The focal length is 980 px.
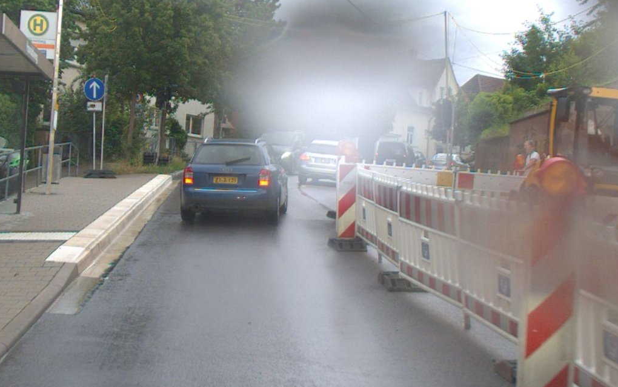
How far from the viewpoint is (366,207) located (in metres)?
14.0

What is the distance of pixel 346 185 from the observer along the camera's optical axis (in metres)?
14.1

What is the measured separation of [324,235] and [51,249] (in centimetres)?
534

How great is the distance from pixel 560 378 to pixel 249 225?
451 inches

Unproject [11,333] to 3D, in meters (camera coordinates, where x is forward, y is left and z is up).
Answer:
(7.27, 2.24, -1.01)

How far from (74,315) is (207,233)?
283 inches

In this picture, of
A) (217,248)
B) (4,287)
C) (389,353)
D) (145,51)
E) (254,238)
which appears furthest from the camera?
(145,51)

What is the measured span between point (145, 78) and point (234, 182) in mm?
16700

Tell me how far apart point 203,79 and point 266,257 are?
28.2 meters

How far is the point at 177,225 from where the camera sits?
16420mm

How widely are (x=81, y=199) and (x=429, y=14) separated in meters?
19.6

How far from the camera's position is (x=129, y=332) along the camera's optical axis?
7.75m

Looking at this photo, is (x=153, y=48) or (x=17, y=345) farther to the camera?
(x=153, y=48)

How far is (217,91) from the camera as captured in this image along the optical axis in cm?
4202

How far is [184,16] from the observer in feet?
102

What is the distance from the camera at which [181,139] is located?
53066mm

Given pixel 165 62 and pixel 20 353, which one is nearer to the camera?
pixel 20 353

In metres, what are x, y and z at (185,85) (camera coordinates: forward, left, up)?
(38.48, 4.90, 4.08)

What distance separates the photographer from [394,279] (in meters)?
10.4

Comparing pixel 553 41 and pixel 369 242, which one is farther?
pixel 553 41

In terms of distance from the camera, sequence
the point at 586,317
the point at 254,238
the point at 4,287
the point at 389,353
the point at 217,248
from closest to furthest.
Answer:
1. the point at 586,317
2. the point at 389,353
3. the point at 4,287
4. the point at 217,248
5. the point at 254,238

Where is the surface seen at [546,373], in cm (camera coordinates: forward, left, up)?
(548, -128, -93)

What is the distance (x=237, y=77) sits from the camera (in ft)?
164
